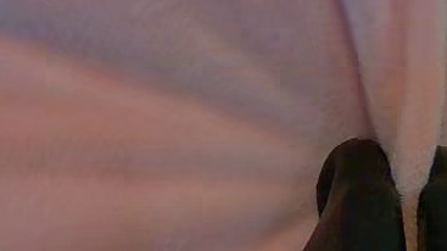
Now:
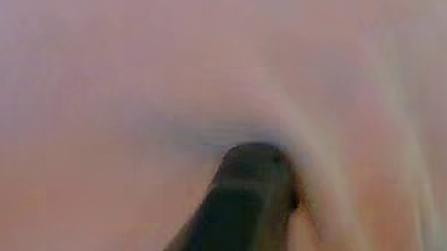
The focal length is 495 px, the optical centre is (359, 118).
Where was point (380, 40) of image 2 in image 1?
out of view
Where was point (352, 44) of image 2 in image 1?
out of view
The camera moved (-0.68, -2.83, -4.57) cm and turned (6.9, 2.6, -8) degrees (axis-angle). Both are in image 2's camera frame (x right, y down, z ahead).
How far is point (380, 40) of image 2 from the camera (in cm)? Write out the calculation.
Match in image 1: out of view, so can't triangulate
Depth by eye ≈ 13.7 cm
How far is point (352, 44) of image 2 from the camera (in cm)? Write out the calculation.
Match in image 1: out of view, so can't triangulate
Depth by eye ≈ 12.9 cm
